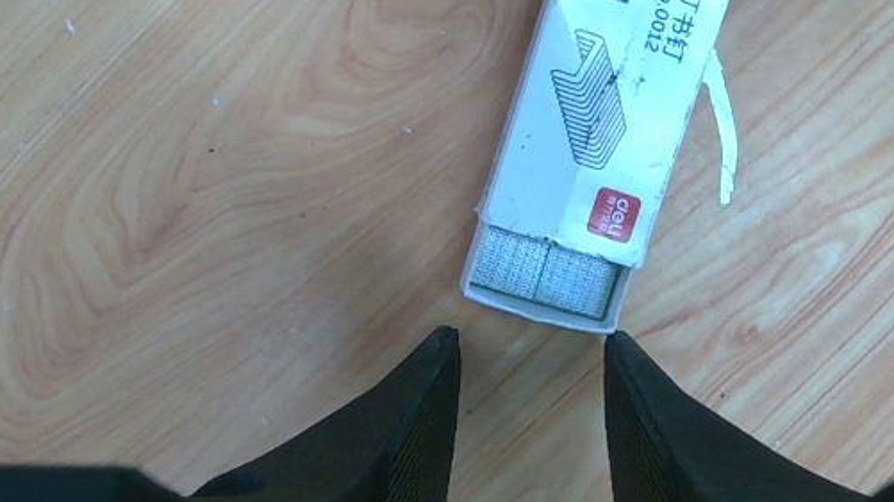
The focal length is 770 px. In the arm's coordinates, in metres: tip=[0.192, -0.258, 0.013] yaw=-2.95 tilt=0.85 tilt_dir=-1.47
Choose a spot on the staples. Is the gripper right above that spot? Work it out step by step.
Staples: pixel (543, 272)
Spot straight below the gripper: (526, 340)
Gap right in the picture ≈ 0.001 m
Gap up in the picture ≈ 0.015 m
Picture right, in the arm's axes = (cos(yaw), sin(yaw)) = (cos(-2.95), sin(-2.95)) = (-0.982, -0.190)
Picture up, in the arm's axes = (-sin(yaw), cos(yaw)) = (0.190, -0.982)
Move = gap right · picture right + gap up · picture up = 0.001 · (-0.982, -0.190) + 0.015 · (0.190, -0.982) = (0.002, -0.015) m
Target = tip + move = (0.192, -0.258) + (0.002, -0.015) = (0.194, -0.273) m
Distance to move = √(0.002² + (-0.015)²) = 0.015 m
Lined up (within 0.02 m)? 0.015 < 0.02, so yes
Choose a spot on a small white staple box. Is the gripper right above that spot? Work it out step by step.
Small white staple box: pixel (604, 81)
Spot straight below the gripper: (526, 340)
Gap right in the picture ≈ 0.010 m
Gap up in the picture ≈ 0.048 m
Picture right, in the arm's axes = (cos(yaw), sin(yaw)) = (cos(-2.95), sin(-2.95)) = (-0.982, -0.190)
Picture up, in the arm's axes = (-sin(yaw), cos(yaw)) = (0.190, -0.982)
Move = gap right · picture right + gap up · picture up = 0.010 · (-0.982, -0.190) + 0.048 · (0.190, -0.982) = (-0.001, -0.049) m
Target = tip + move = (0.192, -0.258) + (-0.001, -0.049) = (0.191, -0.307) m
Distance to move = √((-0.001)² + (-0.049)²) = 0.049 m
Lined up (within 0.02 m)? 0.049 ≥ 0.02, so no
